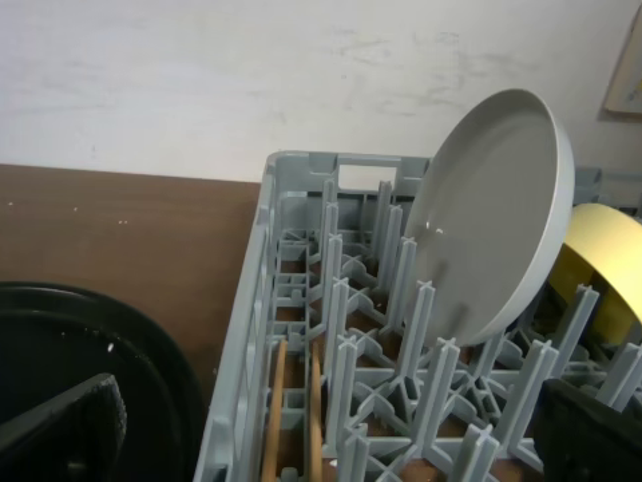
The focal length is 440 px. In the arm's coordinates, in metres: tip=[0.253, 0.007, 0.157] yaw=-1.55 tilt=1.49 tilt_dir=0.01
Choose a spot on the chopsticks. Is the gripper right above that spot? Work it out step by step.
Chopsticks: pixel (314, 417)
Going straight down, the gripper lands: below the picture
Error right in the picture: about 0.001 m
Error up in the picture: about 0.116 m
Picture right, in the arm's axes = (cos(yaw), sin(yaw)) = (cos(-1.55), sin(-1.55)) = (0.021, -1.000)
Picture up, in the arm's axes = (-sin(yaw), cos(yaw)) = (1.000, 0.021)
Move = error right * picture right + error up * picture up = 0.001 * (0.021, -1.000) + 0.116 * (1.000, 0.021) = (0.116, 0.001) m
New position = tip + move = (0.253, 0.007) + (0.116, 0.001) = (0.369, 0.008) m
Length of the move = sqrt(0.116^2 + 0.001^2) = 0.116 m
Lined up (within 0.02 m)? 0.116 >= 0.02, so no
